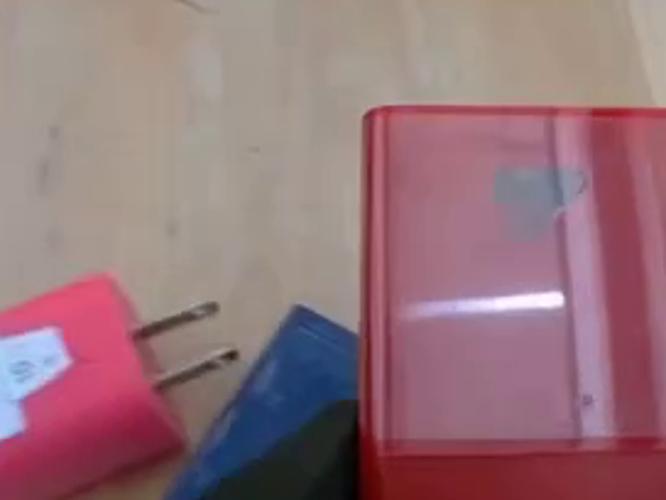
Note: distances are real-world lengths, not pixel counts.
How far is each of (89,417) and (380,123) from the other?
0.080 m

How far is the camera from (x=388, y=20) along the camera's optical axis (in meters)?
0.234

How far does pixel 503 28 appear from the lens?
232mm

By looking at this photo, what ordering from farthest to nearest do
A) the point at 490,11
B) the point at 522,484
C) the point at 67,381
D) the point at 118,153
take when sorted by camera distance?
the point at 490,11 → the point at 118,153 → the point at 67,381 → the point at 522,484

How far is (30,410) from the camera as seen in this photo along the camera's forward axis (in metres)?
0.147

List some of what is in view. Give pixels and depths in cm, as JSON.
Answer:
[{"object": "red plug", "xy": [542, 305], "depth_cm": 9.4}]

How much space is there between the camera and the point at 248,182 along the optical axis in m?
0.208

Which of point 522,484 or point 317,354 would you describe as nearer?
point 522,484

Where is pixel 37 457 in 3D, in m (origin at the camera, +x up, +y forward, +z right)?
(-0.037, 0.148, -0.051)

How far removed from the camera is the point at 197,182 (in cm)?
20.9

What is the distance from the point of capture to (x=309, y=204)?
20.4 cm

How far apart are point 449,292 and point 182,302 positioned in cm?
10.9

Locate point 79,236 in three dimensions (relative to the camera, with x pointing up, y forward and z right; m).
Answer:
(0.003, 0.203, -0.059)

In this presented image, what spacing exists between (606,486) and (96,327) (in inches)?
3.96

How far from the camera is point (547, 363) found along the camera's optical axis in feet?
0.298

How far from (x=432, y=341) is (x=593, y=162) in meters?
0.033

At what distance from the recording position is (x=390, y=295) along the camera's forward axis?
96 millimetres

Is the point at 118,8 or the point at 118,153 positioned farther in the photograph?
the point at 118,8
